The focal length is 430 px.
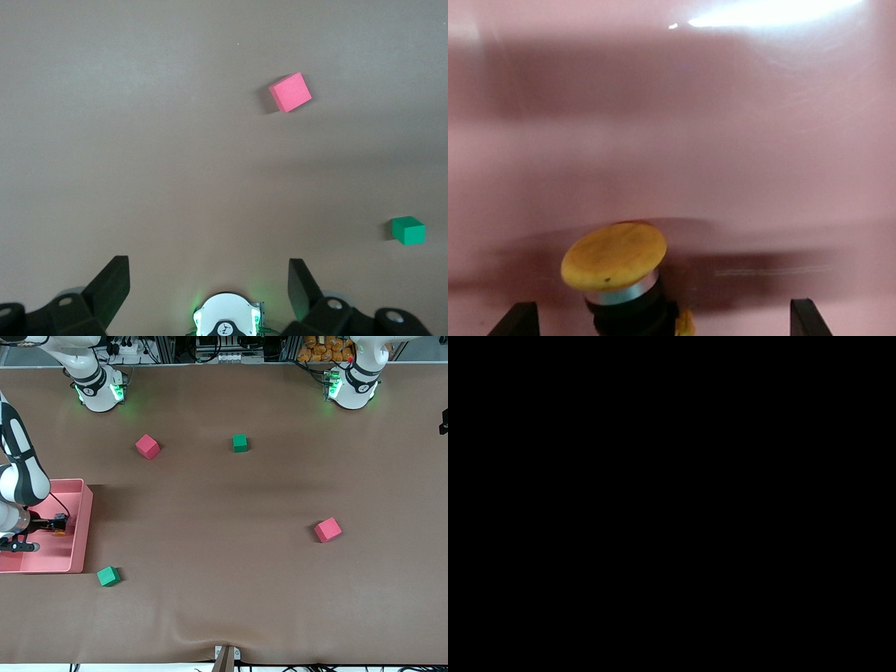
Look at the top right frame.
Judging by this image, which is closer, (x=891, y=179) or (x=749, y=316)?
(x=891, y=179)

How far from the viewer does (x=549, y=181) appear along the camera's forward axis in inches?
6.81

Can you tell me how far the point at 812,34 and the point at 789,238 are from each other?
0.261 ft

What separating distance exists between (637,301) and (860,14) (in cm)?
13.0

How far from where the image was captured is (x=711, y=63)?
0.16 m

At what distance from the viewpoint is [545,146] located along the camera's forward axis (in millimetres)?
169

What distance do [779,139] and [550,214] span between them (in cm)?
9.6

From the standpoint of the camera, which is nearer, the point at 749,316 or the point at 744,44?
the point at 744,44

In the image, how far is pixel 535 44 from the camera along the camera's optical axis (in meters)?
0.16

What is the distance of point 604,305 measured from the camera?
0.509 feet

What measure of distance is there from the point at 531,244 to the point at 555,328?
41mm

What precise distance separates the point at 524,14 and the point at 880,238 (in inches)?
6.36

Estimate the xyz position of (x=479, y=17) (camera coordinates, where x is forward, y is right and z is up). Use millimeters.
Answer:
(157, -69, 55)

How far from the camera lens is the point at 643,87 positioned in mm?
160

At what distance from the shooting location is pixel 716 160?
0.17m

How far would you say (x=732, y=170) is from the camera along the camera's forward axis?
16.7 centimetres

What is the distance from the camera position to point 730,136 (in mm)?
163

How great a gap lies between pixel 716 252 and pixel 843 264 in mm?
53

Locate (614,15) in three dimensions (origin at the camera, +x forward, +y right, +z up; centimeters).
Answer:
(15.4, -2.0, 5.4)

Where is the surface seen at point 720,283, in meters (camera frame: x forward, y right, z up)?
(0.181, 0.020, -0.049)
